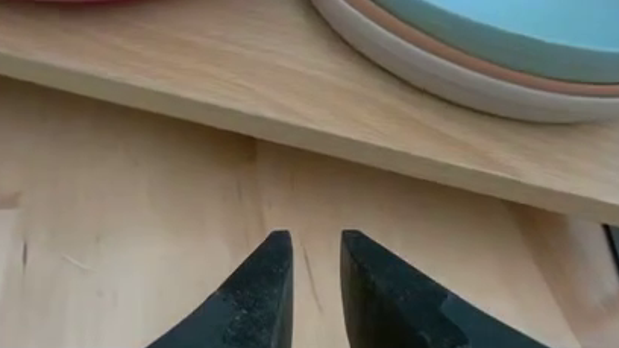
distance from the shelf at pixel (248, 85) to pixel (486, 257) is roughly 0.122m
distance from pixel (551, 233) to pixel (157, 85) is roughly 0.181m
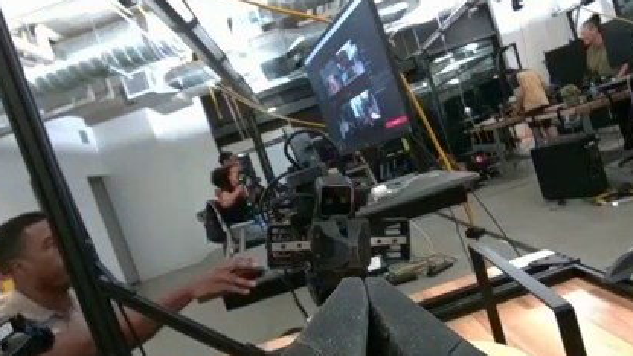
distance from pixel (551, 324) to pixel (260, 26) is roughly 4.739m
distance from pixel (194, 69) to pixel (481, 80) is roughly 2.986m
